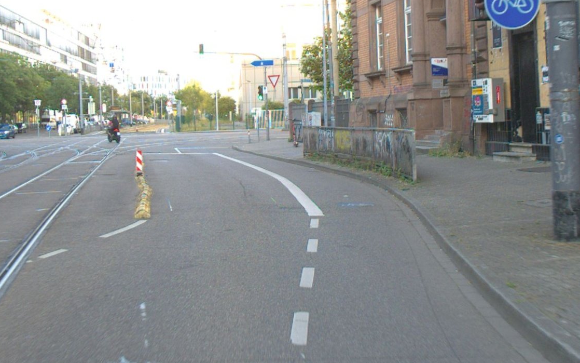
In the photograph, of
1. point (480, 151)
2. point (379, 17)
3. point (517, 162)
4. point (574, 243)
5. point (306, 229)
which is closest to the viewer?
point (574, 243)

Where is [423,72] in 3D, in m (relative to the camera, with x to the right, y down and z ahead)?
(3.99, -3.10, 25.06)

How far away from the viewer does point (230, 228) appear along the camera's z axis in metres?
12.0

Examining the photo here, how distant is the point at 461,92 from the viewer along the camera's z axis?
73.3 ft

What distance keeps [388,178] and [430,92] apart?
6.59 m

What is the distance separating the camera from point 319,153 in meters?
27.3

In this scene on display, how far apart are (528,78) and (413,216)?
8.12 m

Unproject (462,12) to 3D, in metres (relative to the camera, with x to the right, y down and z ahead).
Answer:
(4.61, -4.30, 22.36)

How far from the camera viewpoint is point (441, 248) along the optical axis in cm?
1028

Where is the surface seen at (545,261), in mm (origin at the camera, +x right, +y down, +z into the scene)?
(2482, 741, 8321)

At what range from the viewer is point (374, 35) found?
30.4 meters

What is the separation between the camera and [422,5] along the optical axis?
980 inches

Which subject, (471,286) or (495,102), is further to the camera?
(495,102)

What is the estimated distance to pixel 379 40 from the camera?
30.3 meters

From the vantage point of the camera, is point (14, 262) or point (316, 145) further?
point (316, 145)

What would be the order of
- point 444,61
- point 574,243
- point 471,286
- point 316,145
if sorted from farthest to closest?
point 316,145, point 444,61, point 574,243, point 471,286

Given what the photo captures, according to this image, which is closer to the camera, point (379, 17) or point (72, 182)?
point (72, 182)

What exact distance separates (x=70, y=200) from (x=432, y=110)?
40.2 ft

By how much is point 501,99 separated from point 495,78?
50 centimetres

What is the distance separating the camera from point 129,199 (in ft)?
54.6

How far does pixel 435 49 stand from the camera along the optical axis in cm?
2493

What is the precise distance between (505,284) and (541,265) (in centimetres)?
85

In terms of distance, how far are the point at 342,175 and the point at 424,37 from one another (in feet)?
17.4
